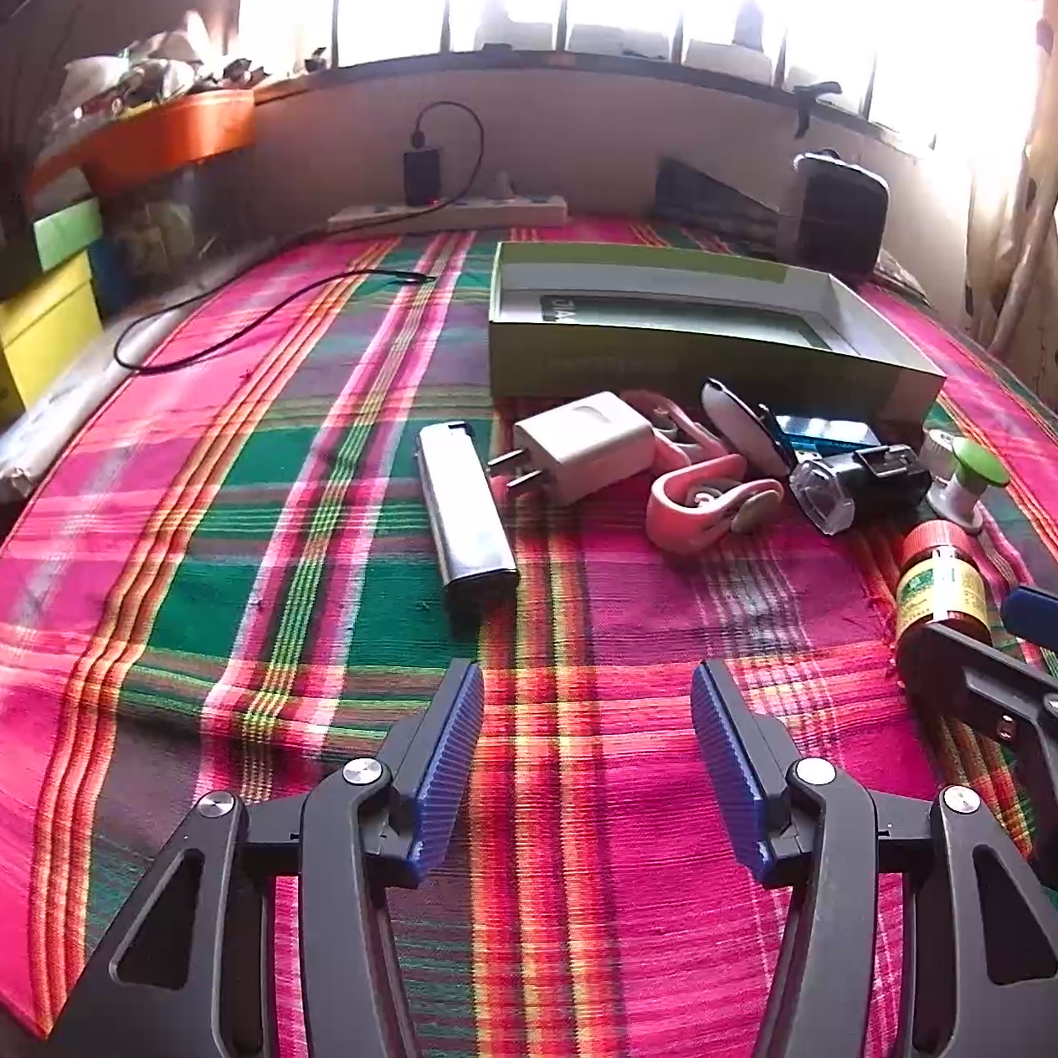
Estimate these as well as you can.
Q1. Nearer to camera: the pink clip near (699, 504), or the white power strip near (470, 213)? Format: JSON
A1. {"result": "pink clip"}

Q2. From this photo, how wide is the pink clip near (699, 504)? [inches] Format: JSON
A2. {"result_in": 1.0}

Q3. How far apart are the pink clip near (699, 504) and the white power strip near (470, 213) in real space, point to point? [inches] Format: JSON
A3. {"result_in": 18.2}

